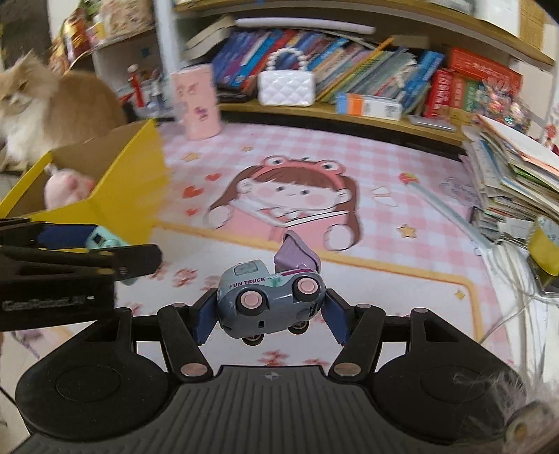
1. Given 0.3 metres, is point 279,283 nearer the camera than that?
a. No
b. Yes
b.
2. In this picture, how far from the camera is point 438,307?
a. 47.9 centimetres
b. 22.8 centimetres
b.
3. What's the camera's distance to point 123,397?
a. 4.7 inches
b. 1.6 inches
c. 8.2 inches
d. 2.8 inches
b.
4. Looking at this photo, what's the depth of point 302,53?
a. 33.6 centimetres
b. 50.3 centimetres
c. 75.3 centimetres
b.
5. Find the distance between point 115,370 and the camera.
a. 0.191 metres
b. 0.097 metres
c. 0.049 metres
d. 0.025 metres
c.
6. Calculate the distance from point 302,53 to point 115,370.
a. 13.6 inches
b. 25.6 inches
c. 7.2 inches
b.
